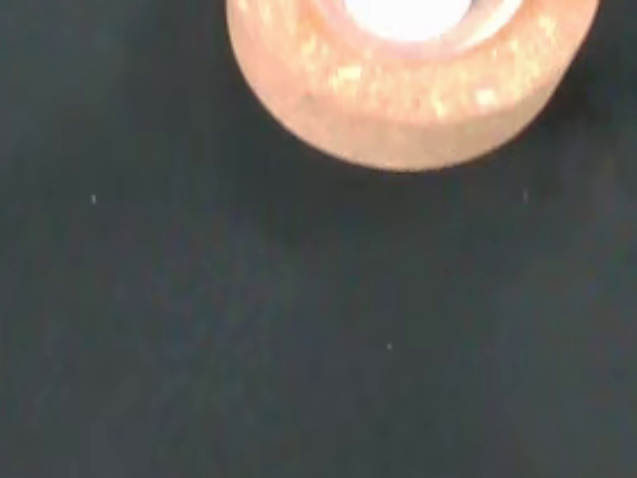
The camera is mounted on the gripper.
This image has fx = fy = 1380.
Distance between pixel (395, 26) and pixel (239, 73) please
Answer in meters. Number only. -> 0.042
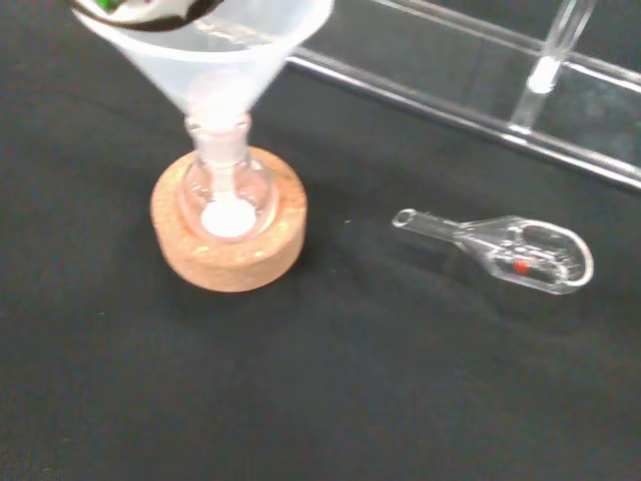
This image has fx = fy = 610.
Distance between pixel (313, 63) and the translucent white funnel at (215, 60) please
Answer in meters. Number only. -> 0.231
